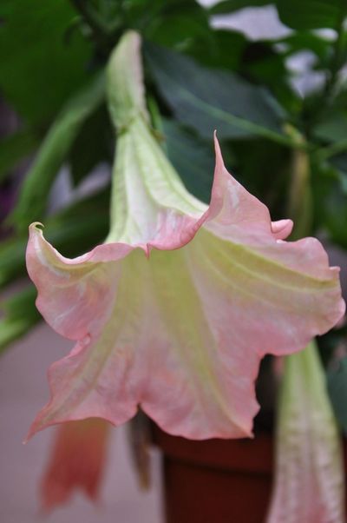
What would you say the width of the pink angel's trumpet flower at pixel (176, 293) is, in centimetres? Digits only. 16.4
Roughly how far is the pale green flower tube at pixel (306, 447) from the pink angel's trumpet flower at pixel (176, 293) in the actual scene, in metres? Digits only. 0.158
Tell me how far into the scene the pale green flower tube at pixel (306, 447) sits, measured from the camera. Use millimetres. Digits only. 641
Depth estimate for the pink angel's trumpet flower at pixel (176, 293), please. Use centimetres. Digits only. 56.1
